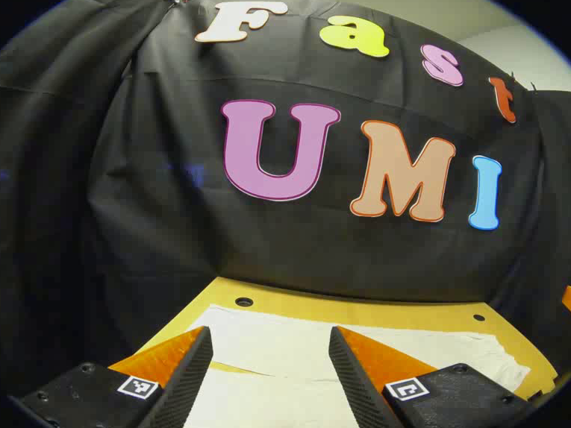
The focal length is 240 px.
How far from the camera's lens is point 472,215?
563 mm

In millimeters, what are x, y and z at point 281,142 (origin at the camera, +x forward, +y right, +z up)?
(647, -9, 231)

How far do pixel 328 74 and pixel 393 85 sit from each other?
0.216 m

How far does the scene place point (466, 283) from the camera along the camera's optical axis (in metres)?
0.564

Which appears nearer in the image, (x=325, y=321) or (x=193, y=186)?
(x=325, y=321)

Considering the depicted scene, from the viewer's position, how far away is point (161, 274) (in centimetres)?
75.5

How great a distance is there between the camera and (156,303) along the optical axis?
750 mm

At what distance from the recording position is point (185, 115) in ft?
2.123

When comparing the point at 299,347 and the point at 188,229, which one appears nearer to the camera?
the point at 299,347

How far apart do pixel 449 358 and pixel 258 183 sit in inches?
27.74

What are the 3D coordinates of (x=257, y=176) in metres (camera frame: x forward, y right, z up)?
(0.667, -0.078, 0.122)

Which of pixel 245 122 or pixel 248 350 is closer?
pixel 248 350

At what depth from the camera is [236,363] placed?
34.2cm

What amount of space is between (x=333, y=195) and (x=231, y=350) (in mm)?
504

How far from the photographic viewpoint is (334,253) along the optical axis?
2.210 feet

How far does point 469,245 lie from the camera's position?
1.850 feet

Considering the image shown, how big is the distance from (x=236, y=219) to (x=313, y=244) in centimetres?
24.3
